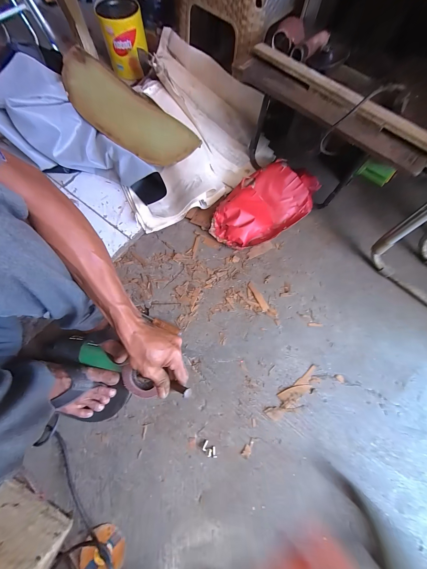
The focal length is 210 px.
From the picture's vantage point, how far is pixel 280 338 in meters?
0.540

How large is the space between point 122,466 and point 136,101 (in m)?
0.900

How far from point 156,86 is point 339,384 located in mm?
988

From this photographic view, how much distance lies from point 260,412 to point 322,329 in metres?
0.260

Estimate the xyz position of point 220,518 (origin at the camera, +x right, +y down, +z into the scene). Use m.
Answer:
(0.015, 0.470, 0.421)

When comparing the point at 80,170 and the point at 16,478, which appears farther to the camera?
the point at 80,170

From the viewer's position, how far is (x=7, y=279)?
184 millimetres

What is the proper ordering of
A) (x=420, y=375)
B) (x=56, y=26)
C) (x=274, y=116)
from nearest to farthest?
(x=420, y=375), (x=274, y=116), (x=56, y=26)

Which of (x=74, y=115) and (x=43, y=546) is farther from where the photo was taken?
(x=74, y=115)

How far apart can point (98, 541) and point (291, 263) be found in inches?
28.80

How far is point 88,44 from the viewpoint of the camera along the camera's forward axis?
714mm

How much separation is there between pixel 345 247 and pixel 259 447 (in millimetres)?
581

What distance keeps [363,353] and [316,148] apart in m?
0.542

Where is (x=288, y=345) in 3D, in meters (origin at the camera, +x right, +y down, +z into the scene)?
(0.192, 0.156, 0.534)

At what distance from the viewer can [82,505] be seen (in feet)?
1.370

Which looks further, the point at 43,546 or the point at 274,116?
the point at 274,116

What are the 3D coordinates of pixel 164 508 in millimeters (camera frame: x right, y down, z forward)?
(-99, 456, 425)

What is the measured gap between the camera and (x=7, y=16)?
0.678 m

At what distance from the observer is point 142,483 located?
0.437 m

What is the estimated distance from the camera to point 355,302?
1.909 ft

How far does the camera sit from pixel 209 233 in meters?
0.619

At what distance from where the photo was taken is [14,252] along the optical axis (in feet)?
0.570

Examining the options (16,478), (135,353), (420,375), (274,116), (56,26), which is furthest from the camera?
(56,26)
